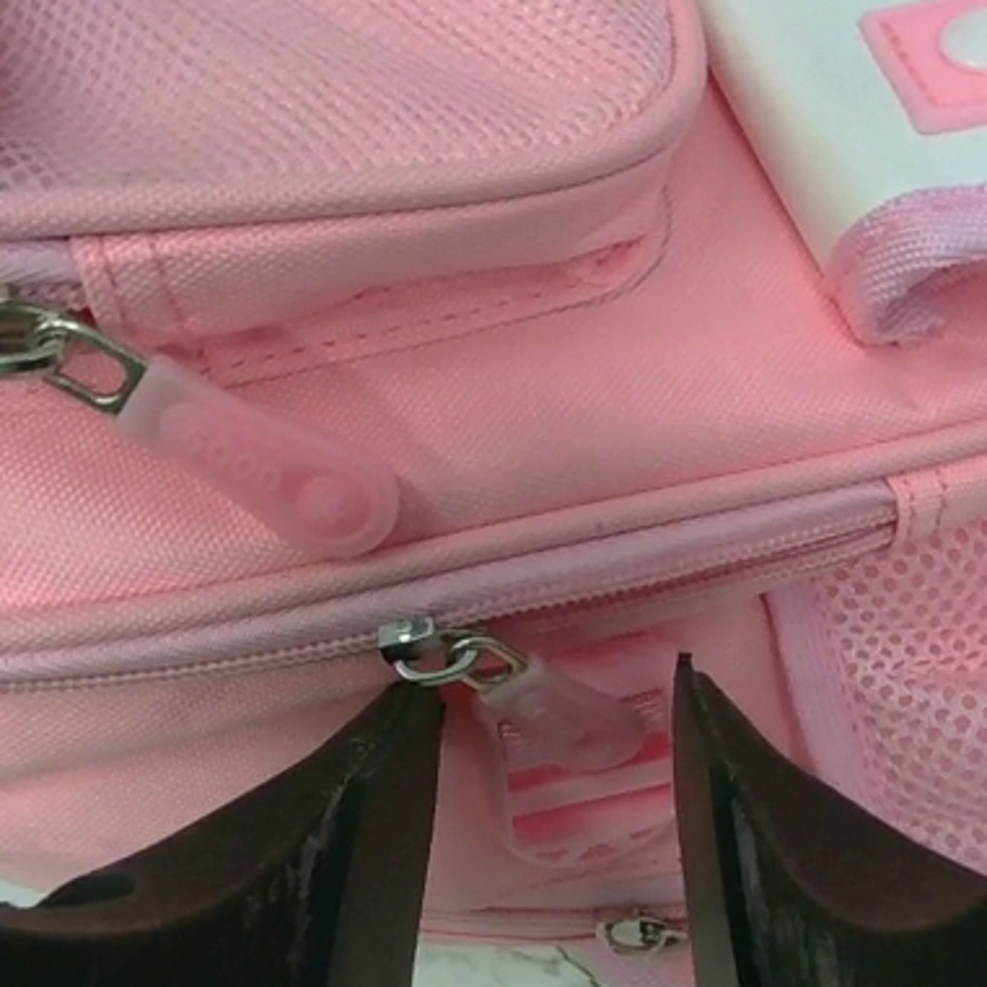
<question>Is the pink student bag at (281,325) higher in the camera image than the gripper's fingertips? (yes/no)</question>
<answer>Yes.</answer>
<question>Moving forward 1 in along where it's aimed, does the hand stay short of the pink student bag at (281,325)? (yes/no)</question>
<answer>No.</answer>
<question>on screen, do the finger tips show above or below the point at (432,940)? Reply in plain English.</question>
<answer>The finger tips appear above the point at (432,940) in the photo.</answer>
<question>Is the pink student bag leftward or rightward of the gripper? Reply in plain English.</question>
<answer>With respect to the fingers, the pink student bag is located on the left.</answer>
